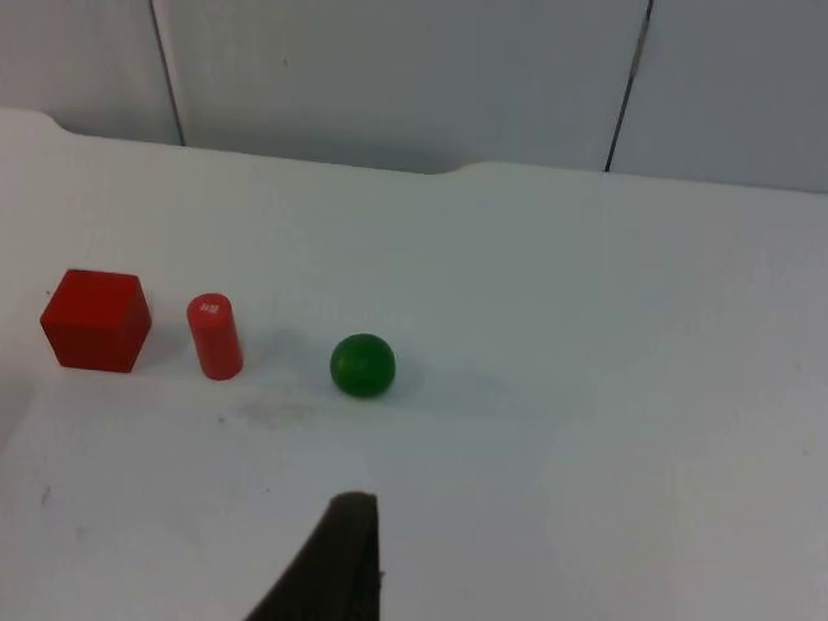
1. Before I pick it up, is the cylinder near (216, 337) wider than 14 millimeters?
Yes.
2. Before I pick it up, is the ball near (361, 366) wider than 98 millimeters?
No.
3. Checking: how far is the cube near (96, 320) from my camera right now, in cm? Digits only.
52.1
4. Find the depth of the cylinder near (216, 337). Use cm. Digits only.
51.9
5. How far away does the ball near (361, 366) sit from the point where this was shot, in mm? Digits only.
524
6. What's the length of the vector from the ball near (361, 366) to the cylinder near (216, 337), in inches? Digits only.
3.8
